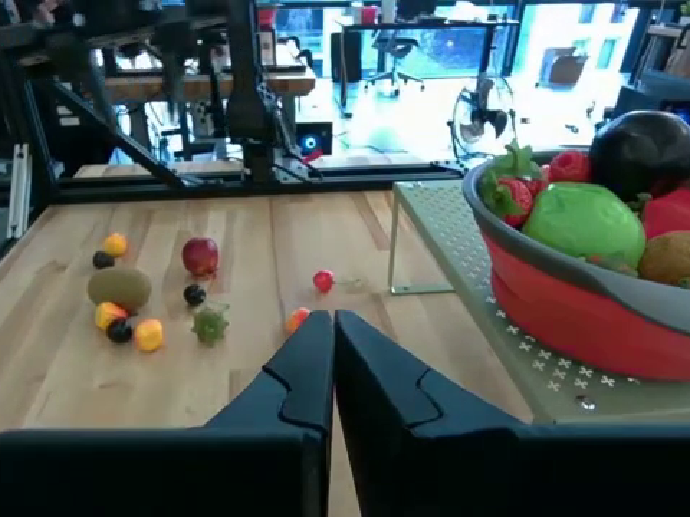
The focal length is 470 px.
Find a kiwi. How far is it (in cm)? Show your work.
Location: (120, 285)
Endpoints: (91, 280), (150, 294)
Apparent size = sqrt((150 - 91)**2 + (294 - 280)**2) = 61 px
Real size ~ 6.6 cm
Distance from the camera = focal length * real size / apparent size = 470 * 6.6 / 61 = 50.9 cm
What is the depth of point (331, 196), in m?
0.81
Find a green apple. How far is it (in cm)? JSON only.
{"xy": [582, 221], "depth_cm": 25.5}
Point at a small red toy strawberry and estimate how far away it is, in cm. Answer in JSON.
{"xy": [569, 167], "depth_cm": 28.9}
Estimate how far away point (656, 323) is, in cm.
18.8
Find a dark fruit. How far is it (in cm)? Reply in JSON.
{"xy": [193, 293], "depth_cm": 53.2}
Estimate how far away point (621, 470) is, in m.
0.04
